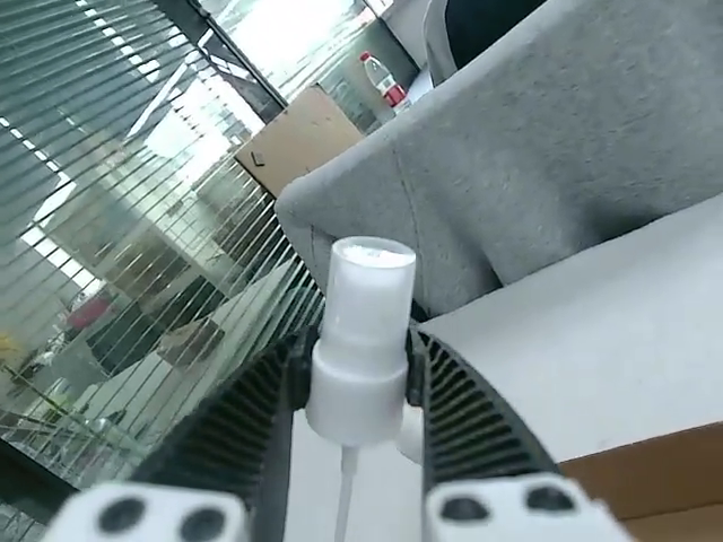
From the lens, the surface at column 26, row 221 is about 28.7in away.
The photo places the surface at column 696, row 512 at a depth of 9.0in.
Subtracting the depth of the surface at column 694, row 305 from that of the surface at column 132, row 193 gives 21.5in.
The surface at column 461, row 407 is at a depth of 3.9in.
Measured from the camera, the surface at column 241, row 119 is 41.8in away.
From where the picture was taken, the surface at column 16, row 250 is about 28.0in away.
The actual distance between the surface at column 241, row 119 and the surface at column 694, row 305 is close to 37.3in.
